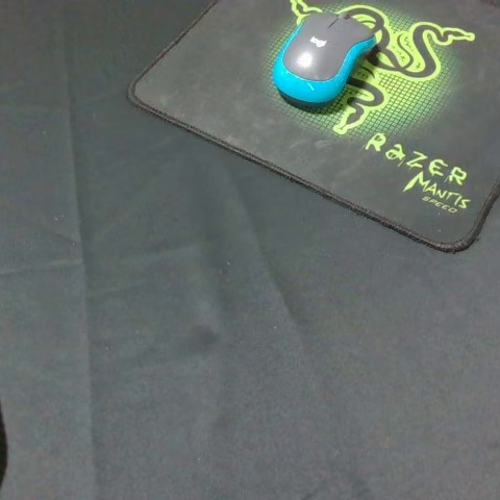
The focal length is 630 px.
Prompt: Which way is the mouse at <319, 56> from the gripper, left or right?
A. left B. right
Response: B

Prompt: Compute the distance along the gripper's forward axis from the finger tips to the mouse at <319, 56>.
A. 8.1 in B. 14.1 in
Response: B

